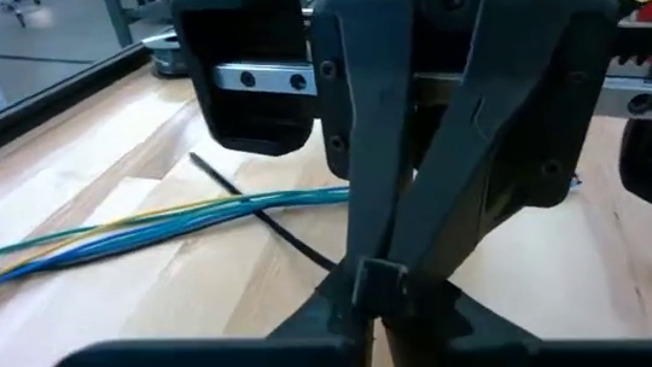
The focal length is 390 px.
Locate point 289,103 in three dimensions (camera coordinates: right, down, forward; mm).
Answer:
(-14, -31, 154)

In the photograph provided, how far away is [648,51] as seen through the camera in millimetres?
107

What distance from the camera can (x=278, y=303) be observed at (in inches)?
7.46

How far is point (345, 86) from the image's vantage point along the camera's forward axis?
0.12 metres

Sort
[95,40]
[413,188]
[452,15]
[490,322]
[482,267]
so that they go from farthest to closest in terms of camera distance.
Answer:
[95,40] → [482,267] → [452,15] → [413,188] → [490,322]

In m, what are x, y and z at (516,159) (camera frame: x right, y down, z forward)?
(0.054, -0.007, 0.108)

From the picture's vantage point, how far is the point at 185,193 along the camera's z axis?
0.27 metres

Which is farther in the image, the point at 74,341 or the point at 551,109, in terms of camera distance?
the point at 74,341

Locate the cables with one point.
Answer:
(134, 234)

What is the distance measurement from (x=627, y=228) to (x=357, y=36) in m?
0.22

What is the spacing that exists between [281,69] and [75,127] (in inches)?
11.51

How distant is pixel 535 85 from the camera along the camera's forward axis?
0.09 metres

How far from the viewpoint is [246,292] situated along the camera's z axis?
0.642 ft

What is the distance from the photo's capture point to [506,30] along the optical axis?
93mm

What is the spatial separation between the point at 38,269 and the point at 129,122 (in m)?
0.18

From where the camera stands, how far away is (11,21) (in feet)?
11.61

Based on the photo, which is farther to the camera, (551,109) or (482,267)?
(482,267)

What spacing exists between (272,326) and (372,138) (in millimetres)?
121
